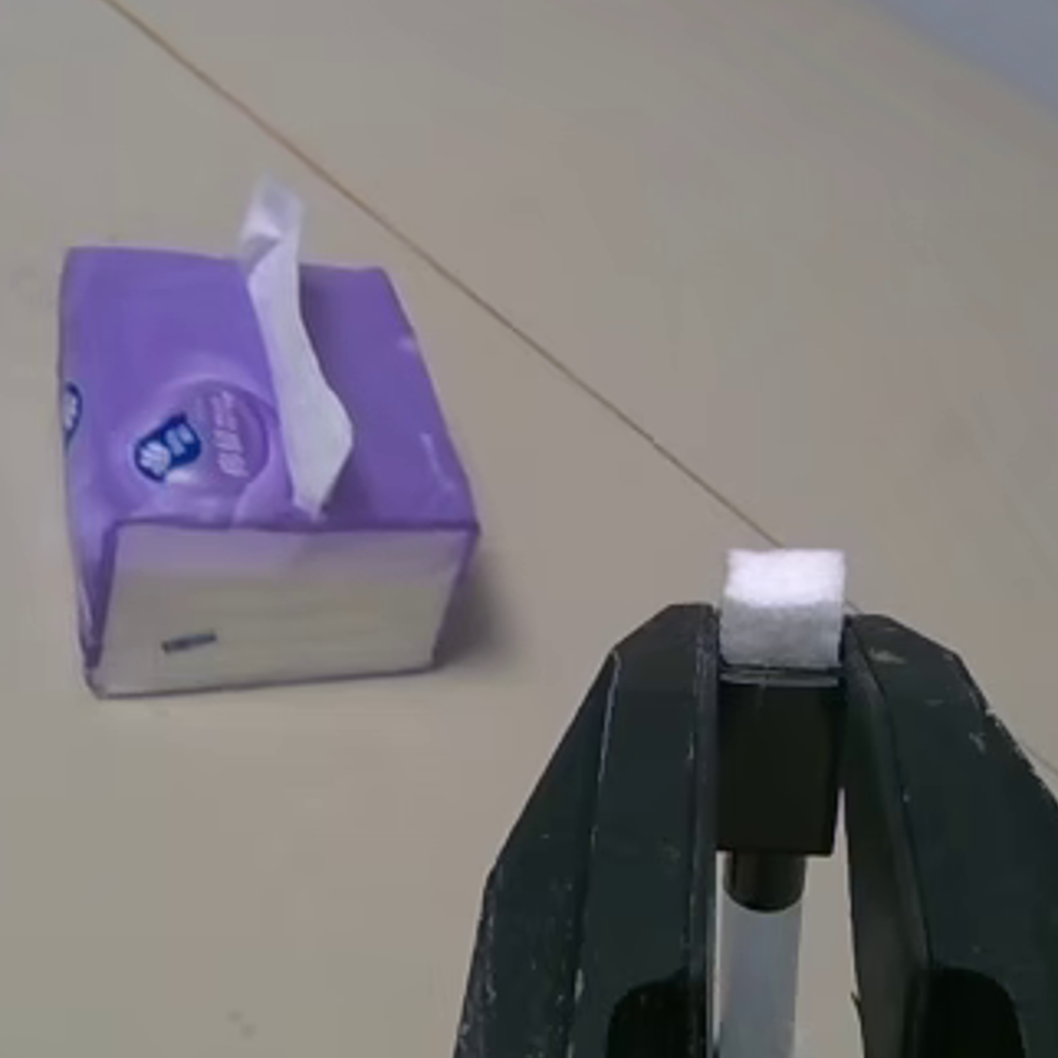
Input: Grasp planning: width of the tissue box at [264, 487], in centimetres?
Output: About 10.1 cm.
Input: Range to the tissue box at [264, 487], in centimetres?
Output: About 32.1 cm.
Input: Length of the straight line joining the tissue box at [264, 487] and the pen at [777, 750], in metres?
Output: About 0.230 m.
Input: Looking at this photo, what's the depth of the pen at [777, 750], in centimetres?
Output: About 12.0 cm.
